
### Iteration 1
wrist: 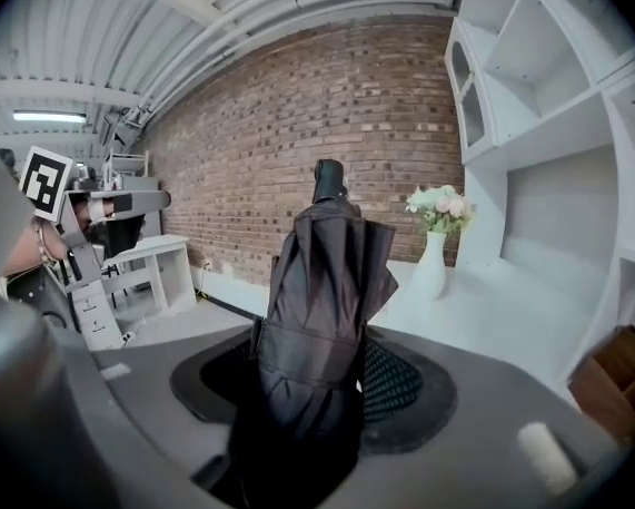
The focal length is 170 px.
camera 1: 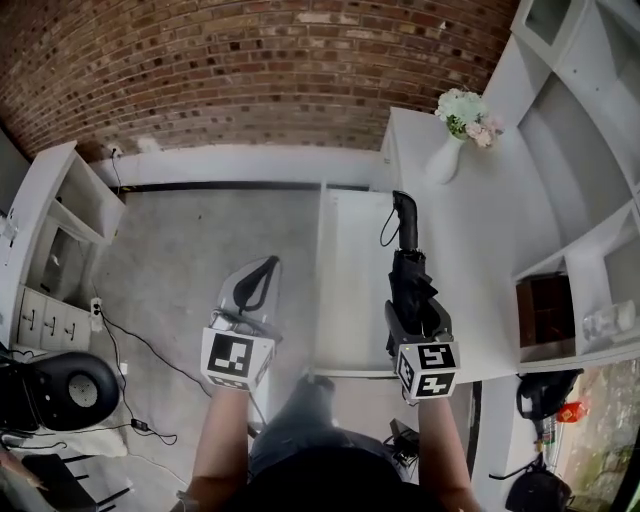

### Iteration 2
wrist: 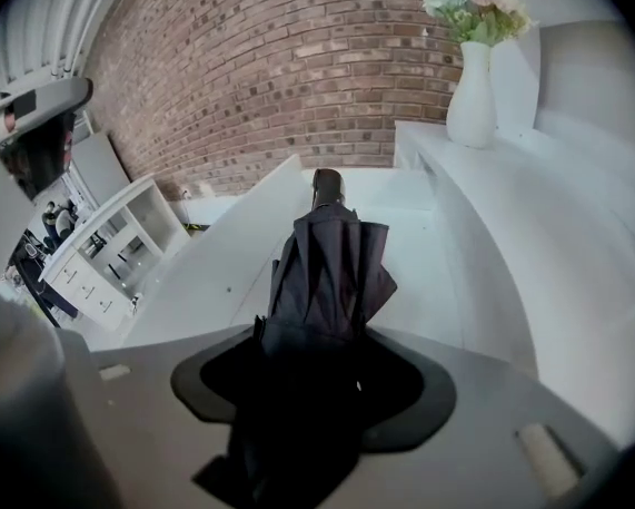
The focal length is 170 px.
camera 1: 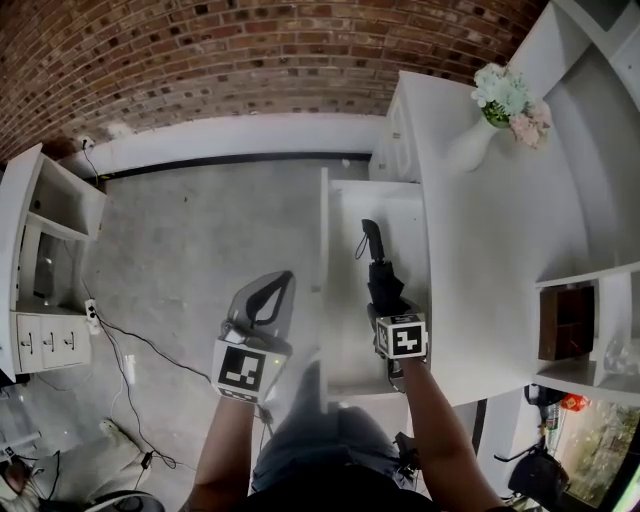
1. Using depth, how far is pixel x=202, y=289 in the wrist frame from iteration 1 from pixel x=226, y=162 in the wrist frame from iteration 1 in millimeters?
About 1350 millimetres.
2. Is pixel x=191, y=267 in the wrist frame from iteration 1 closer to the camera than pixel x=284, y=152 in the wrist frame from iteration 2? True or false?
False.
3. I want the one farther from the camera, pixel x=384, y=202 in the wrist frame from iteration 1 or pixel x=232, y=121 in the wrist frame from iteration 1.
Pixel x=232, y=121 in the wrist frame from iteration 1.
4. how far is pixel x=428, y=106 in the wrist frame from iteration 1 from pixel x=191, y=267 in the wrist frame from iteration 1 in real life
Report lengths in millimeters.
About 2460 millimetres.
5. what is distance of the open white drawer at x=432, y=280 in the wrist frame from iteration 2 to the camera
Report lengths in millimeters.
About 199 millimetres.
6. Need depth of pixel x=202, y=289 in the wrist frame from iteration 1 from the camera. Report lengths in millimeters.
About 1647 millimetres.
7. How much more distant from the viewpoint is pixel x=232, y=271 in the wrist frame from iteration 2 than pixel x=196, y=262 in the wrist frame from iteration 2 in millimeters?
About 51 millimetres.
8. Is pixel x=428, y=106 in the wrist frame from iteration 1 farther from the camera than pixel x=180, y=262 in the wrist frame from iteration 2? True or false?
True.
